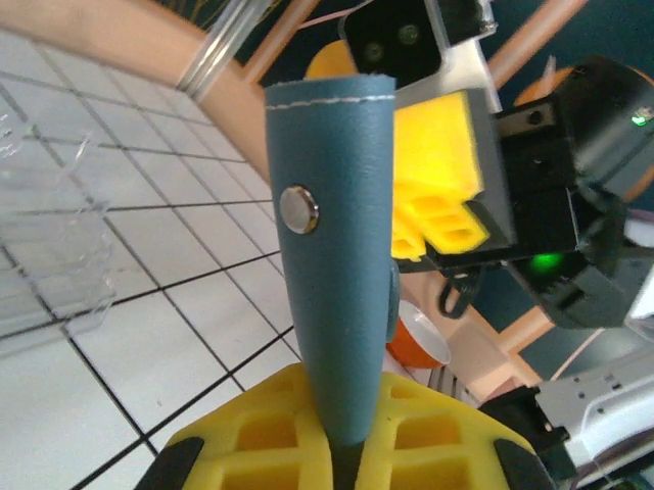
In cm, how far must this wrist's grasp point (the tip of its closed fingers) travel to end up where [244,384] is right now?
28.7

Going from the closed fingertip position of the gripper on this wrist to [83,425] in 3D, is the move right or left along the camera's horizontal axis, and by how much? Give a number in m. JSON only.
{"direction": "left", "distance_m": 0.147}

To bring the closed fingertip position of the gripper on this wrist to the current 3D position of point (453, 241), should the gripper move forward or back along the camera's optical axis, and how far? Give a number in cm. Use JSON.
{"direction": "forward", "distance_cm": 5.0}

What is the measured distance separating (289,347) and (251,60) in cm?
60.8

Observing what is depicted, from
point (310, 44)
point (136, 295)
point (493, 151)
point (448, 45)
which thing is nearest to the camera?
point (493, 151)

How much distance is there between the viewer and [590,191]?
226 millimetres

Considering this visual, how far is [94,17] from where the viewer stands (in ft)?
1.941

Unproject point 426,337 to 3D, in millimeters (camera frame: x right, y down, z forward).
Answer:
(165, 146, 655)

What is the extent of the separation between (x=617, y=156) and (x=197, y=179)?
0.497m

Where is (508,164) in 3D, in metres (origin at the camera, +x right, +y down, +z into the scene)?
(0.075, -0.034, 0.164)

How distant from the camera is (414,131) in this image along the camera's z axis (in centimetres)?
11.6

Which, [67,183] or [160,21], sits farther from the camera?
[160,21]

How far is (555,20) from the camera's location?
0.596 m

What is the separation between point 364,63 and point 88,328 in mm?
258

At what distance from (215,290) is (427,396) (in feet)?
1.223

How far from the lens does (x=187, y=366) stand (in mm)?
327

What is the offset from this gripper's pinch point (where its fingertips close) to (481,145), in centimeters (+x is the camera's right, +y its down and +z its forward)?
(4.8, -6.6, 3.3)

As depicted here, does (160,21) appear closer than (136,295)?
No

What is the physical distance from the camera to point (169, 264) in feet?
1.317

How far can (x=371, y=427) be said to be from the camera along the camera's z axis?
7.0 cm

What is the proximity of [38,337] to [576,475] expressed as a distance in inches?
17.49

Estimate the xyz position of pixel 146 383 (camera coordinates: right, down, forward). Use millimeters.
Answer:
(-129, 99, 291)

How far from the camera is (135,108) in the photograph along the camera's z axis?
59.0cm

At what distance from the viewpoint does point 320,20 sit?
2.448 ft

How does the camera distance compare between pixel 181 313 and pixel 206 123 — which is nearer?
pixel 181 313

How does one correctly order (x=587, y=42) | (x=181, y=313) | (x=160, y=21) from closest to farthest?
1. (x=181, y=313)
2. (x=587, y=42)
3. (x=160, y=21)

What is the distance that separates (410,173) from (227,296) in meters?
0.349
